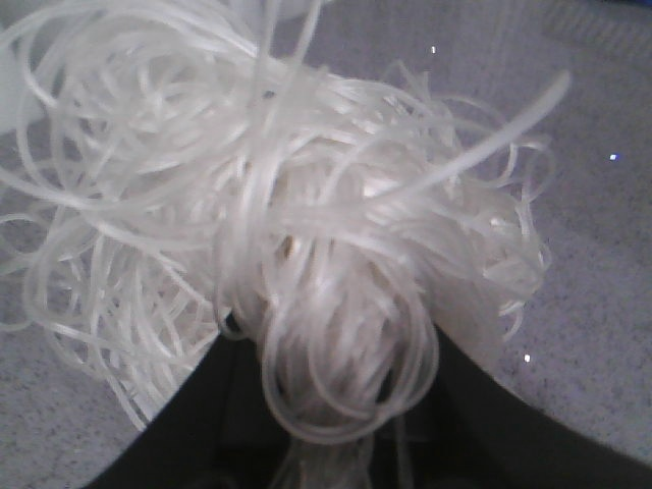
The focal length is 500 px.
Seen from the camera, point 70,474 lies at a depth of 26 centimeters.
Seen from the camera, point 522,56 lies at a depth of 55 centimeters.
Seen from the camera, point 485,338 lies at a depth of 12 centimeters.
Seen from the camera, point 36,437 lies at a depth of 27 centimeters.
